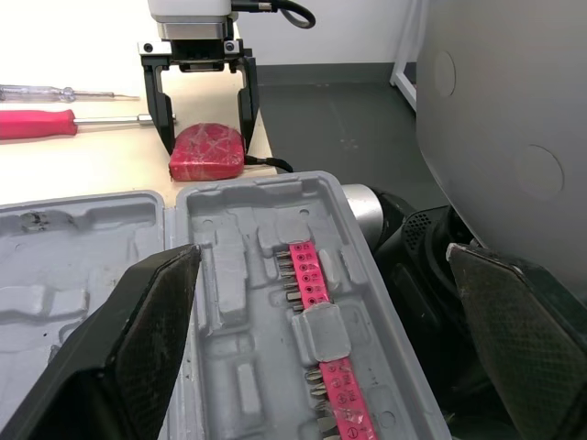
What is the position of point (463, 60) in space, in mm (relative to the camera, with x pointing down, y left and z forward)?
(-73, -75, 161)

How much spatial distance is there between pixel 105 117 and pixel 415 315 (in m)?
0.32

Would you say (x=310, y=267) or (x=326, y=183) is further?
(x=326, y=183)

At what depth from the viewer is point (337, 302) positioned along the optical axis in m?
0.22

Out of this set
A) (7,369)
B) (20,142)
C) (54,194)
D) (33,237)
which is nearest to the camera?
(7,369)

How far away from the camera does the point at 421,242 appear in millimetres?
272

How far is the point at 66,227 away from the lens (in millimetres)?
244

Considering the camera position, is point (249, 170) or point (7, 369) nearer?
point (7, 369)

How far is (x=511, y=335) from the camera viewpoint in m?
0.07

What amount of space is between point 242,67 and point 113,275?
0.19m

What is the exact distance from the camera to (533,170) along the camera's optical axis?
0.14 m

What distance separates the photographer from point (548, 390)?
64 mm

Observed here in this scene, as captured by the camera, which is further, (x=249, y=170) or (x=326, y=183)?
(x=249, y=170)

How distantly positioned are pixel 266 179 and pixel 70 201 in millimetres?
134

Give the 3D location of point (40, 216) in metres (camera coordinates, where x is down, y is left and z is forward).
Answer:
(-0.004, 0.171, 0.238)

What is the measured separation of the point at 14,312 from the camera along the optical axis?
0.19 m

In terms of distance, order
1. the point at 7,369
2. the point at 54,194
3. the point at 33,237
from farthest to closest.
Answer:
the point at 54,194, the point at 33,237, the point at 7,369

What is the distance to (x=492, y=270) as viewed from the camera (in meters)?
0.08

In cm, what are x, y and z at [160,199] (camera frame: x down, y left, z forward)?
(-1.6, 9.3, 24.8)

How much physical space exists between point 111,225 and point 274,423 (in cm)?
16.8

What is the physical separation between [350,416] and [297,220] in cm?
12.4

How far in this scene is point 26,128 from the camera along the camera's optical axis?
1.003 feet

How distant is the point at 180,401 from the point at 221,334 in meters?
0.04
